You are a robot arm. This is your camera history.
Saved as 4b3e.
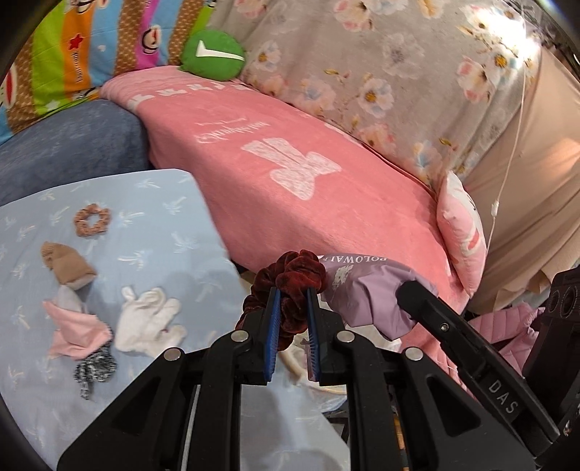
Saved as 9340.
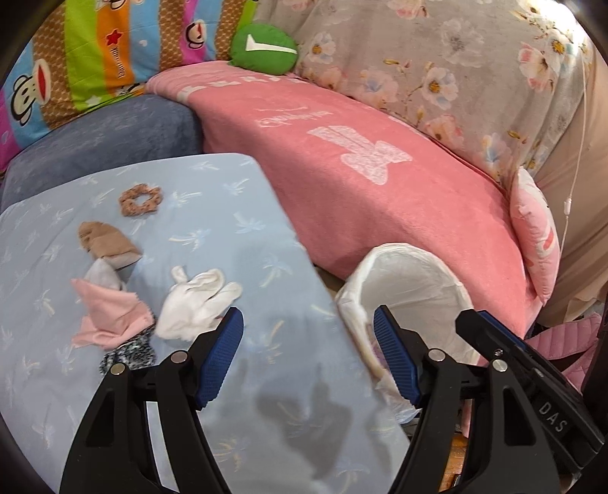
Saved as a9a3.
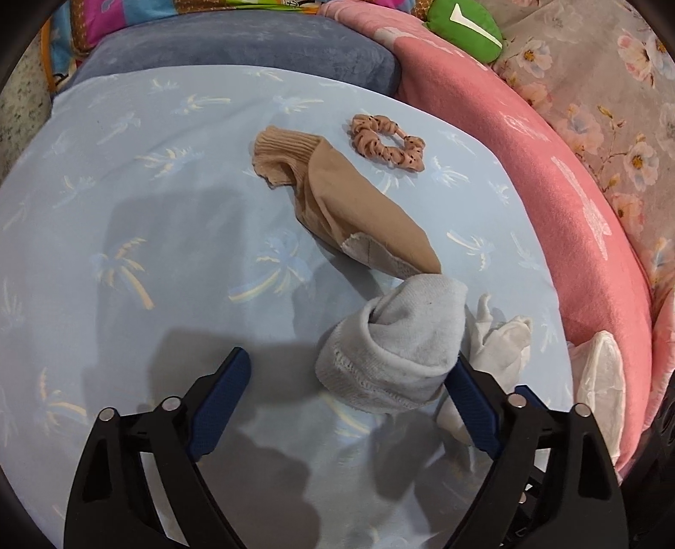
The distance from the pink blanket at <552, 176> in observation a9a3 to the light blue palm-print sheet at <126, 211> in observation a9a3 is 0.53 m.
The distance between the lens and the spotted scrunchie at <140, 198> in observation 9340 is 0.30 m.
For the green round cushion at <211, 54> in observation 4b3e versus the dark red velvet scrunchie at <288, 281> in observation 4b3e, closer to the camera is the dark red velvet scrunchie.
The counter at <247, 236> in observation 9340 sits 0.31 m from the camera.
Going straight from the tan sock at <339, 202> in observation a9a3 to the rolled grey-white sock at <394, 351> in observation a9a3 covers 0.08 m.
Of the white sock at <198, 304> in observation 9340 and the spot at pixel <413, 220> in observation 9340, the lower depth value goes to the white sock at <198, 304> in observation 9340.
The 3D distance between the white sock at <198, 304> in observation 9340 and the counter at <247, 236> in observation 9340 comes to 0.13 m.
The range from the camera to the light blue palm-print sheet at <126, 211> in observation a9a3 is 0.12 m.
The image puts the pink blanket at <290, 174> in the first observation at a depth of 0.51 m.
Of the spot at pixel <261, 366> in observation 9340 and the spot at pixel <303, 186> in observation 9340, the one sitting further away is the spot at pixel <303, 186> in observation 9340.
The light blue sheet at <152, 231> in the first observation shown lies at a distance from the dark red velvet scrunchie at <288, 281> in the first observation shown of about 0.30 m.
